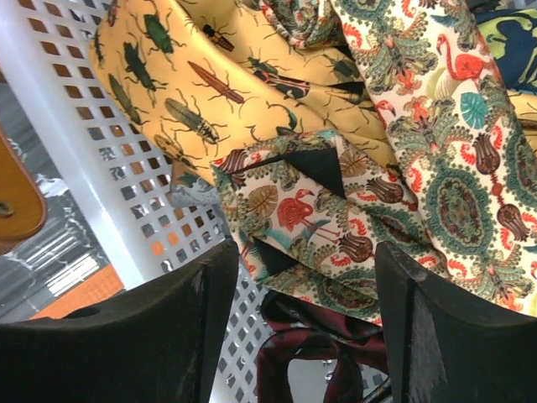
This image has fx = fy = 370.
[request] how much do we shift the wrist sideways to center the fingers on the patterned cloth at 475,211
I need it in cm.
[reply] 7.3 centimetres to the right.
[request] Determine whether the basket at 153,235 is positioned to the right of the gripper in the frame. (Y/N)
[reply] N.
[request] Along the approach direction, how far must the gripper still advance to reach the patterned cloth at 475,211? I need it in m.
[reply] Approx. 0.015 metres.
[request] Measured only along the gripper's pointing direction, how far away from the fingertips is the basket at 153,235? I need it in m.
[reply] Approx. 0.023 metres.
